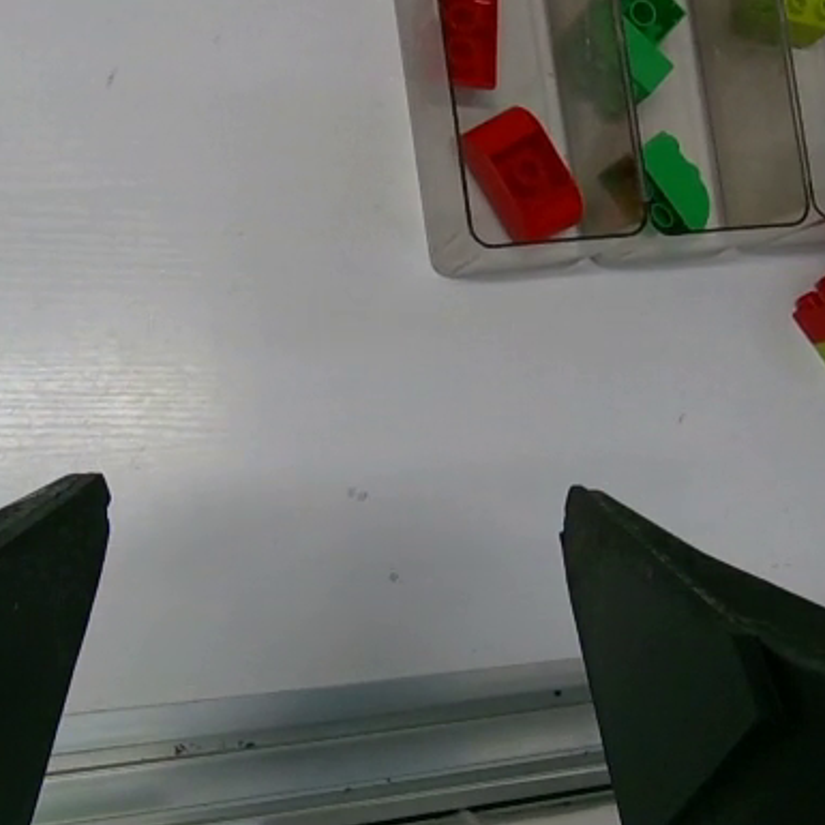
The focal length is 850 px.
Compared with the green lego located at (648,7), does the red lego located at (515,161) have more room between it and the photo's top edge?
=> yes
Suppose the wrist-camera picture is spun 180 degrees. Of the red lego located at (515,161) or the green lego located at (648,7), which ends up closer to the image's bottom?
=> the green lego
If a bug swapped left and right in a detector, which object would it wrongly call the right one, the red lego located at (515,161) or the green lego located at (648,7)?
=> the red lego
